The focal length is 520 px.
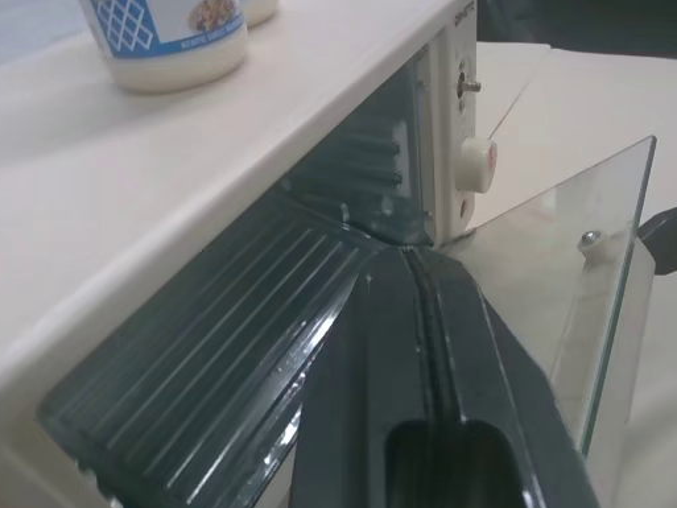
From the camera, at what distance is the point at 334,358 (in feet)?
0.225

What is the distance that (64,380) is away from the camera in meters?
0.120

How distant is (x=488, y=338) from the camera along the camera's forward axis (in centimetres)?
6.8

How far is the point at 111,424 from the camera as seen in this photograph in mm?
260

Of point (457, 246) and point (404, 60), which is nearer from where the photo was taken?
point (404, 60)

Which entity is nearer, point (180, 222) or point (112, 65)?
point (180, 222)

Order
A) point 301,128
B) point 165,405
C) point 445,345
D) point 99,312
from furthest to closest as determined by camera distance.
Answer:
point 165,405 → point 301,128 → point 99,312 → point 445,345

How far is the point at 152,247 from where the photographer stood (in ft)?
0.443

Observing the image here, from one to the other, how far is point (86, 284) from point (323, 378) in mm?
80

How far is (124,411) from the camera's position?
10.38 inches

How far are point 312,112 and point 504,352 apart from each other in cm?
13.5

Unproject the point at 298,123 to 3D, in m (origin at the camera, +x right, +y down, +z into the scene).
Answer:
(-0.013, -0.045, 0.177)

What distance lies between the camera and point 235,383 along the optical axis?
10.68 inches

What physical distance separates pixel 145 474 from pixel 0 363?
0.152 m

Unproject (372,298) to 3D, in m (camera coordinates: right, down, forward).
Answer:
(0.005, 0.006, 0.075)

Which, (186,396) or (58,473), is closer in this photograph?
(58,473)

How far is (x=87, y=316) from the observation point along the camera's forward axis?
4.77 inches

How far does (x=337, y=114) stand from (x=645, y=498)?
0.228 m

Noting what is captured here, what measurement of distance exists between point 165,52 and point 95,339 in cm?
13.1

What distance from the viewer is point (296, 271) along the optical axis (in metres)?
0.330

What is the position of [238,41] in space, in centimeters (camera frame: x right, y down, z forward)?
(-4.3, -9.2, 22.2)

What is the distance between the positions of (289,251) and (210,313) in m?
0.066

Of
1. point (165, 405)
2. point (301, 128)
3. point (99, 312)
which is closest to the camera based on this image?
point (99, 312)
